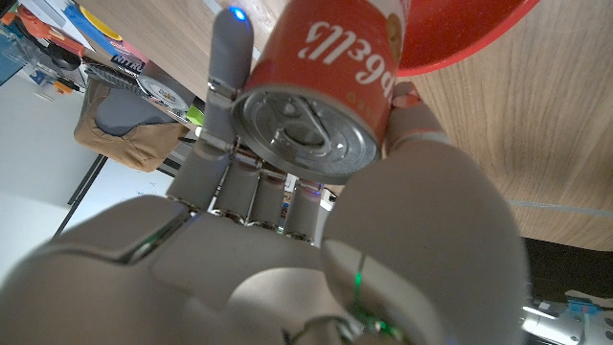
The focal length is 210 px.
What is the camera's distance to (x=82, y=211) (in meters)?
1.416

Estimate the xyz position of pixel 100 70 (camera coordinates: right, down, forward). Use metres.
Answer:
(-0.827, -0.405, 0.867)

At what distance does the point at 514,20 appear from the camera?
0.131 m

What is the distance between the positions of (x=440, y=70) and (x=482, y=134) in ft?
0.412

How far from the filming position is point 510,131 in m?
0.275

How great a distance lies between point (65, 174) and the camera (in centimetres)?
157.6

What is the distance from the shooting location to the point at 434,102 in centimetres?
27.7

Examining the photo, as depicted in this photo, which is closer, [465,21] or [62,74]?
[465,21]

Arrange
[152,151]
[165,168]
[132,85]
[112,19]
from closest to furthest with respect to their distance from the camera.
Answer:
[112,19]
[132,85]
[152,151]
[165,168]

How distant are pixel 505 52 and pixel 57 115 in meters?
2.397

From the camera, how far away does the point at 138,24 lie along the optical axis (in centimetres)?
34.9

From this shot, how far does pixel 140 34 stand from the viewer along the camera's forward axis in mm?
372

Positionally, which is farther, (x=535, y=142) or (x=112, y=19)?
(x=112, y=19)

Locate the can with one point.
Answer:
(326, 86)

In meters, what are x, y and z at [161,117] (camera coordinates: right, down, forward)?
(-0.908, -0.359, 1.367)

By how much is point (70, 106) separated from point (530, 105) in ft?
7.985

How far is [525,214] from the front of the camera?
17.49 inches

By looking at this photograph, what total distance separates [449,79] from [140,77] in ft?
2.321
